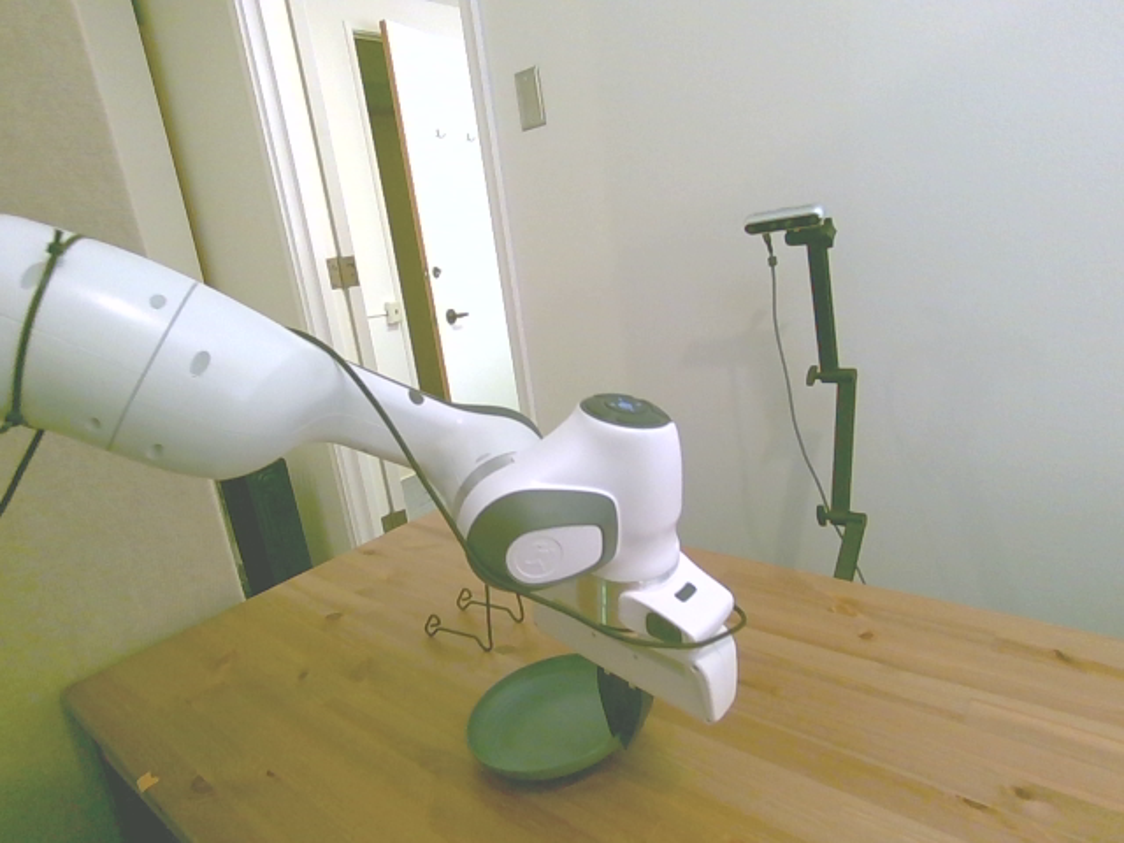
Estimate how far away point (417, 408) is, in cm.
53.3
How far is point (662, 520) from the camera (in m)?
0.50
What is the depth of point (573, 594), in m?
0.60
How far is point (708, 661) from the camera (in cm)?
51.3
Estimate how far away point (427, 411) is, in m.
0.54
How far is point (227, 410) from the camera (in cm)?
36.7
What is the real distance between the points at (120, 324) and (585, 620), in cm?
41.7
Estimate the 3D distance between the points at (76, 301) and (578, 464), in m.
0.30
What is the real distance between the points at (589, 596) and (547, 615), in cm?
10.5
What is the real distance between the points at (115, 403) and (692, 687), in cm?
43.9
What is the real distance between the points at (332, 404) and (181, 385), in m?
0.13
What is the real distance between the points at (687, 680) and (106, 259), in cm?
48.0
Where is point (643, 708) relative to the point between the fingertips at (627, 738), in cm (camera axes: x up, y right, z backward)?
4.0, 1.2, 2.8
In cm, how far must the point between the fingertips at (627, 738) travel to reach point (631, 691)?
7.7
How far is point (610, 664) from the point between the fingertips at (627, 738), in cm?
10.3
